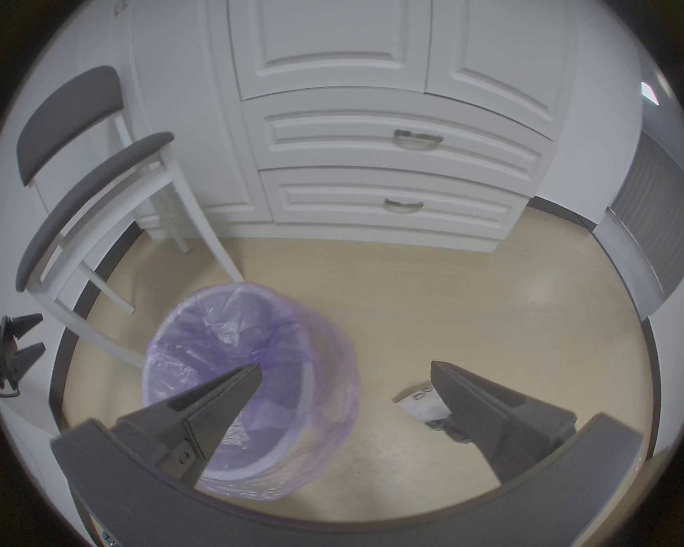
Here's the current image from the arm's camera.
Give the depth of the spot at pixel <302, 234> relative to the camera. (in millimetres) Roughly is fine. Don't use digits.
six hundred twenty-eight millimetres
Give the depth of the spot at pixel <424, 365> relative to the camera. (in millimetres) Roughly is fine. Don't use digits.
three hundred seventy-nine millimetres
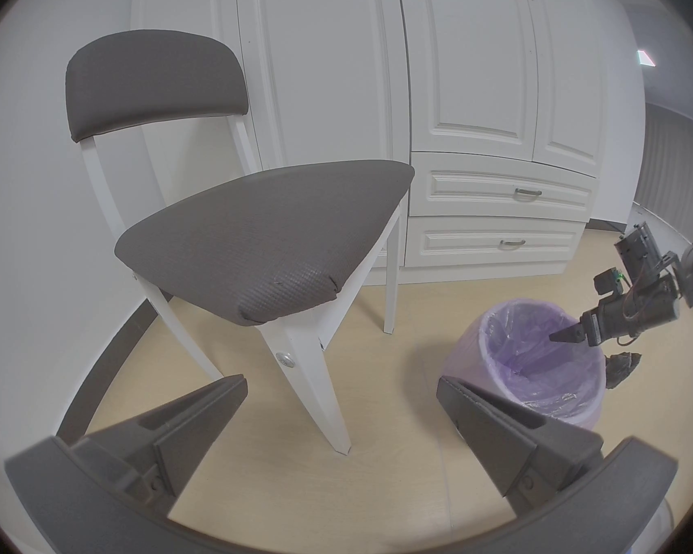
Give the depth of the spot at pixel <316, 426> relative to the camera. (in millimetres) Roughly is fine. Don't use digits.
three hundred ninety millimetres
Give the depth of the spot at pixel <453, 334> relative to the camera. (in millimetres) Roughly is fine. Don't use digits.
five hundred sixty-three millimetres
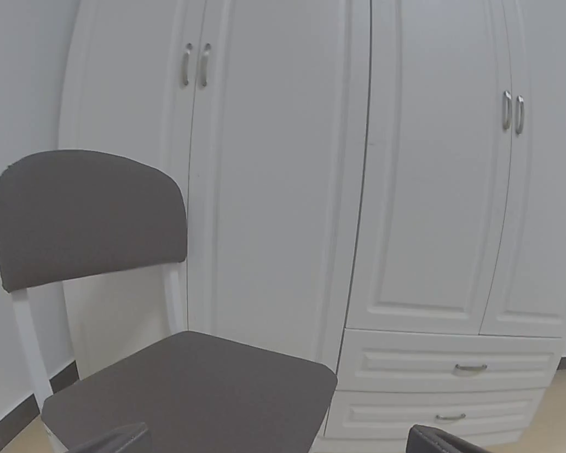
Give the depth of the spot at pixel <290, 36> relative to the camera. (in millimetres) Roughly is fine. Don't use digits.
six hundred thirty-three millimetres
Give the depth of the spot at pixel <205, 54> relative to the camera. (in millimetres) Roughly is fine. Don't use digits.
six hundred thirty-three millimetres
